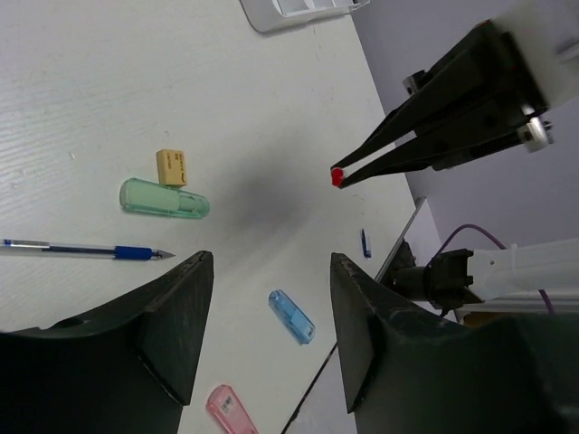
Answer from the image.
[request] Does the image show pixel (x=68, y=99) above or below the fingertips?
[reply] In the image, pixel (x=68, y=99) is above the fingertips.
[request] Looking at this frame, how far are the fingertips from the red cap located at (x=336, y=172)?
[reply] The Euclidean distance from the gripper fingertips to the red cap located at (x=336, y=172) is 13.2 cm.
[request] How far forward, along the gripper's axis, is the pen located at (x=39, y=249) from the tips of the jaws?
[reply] Moving straight along its axis, the tool tip reaches the level of the pen located at (x=39, y=249) after 5.5 cm.
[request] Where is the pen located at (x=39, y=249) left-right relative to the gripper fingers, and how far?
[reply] Measured sideways from the fingers, the position of the pen located at (x=39, y=249) is 16.3 cm to the left.
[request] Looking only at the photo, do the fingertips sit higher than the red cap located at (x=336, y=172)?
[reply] No.
